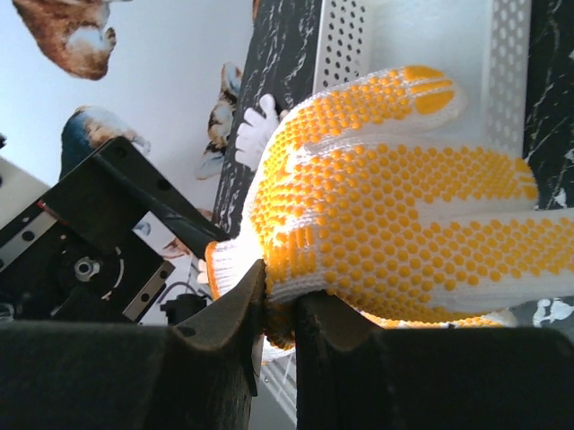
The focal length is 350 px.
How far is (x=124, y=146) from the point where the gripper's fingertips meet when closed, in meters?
0.136

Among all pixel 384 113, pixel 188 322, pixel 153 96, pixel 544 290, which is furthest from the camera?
pixel 153 96

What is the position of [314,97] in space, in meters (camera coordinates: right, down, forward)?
(0.010, -0.047, 0.135)

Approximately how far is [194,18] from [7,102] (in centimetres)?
41.5

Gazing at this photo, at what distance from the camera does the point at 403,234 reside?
10.3 centimetres

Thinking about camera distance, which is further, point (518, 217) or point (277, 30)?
point (277, 30)

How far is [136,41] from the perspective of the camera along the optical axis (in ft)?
2.425

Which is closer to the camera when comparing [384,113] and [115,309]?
[384,113]

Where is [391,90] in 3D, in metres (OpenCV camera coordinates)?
(0.038, -0.047, 0.127)

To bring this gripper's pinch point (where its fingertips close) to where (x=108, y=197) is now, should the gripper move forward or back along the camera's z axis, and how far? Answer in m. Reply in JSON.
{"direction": "forward", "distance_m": 0.071}

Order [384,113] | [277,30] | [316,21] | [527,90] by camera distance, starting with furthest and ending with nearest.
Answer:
[277,30]
[316,21]
[527,90]
[384,113]

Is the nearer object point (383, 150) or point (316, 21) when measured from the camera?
point (383, 150)

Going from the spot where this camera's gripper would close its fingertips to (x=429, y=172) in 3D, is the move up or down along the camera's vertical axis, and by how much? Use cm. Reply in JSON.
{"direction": "up", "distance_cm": 3.4}

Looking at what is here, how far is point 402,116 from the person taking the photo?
121 mm

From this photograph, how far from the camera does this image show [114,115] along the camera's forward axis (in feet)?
2.463

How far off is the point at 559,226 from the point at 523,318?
0.721 feet

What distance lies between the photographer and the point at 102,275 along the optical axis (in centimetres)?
22.6

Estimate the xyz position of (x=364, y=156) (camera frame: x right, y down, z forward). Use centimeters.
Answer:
(2.4, -2.0, 11.1)

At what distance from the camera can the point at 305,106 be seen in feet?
0.436

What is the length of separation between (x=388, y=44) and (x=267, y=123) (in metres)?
0.284

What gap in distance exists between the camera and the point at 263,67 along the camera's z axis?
2.397 feet

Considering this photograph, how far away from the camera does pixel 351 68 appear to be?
447mm

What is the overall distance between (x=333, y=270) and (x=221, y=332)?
40 mm

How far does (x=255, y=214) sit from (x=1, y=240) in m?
0.160

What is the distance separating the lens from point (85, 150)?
0.738 meters

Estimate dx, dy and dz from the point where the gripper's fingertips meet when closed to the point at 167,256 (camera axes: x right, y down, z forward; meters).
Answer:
(-0.303, 0.077, 0.744)

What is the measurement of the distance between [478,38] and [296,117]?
12.18 inches
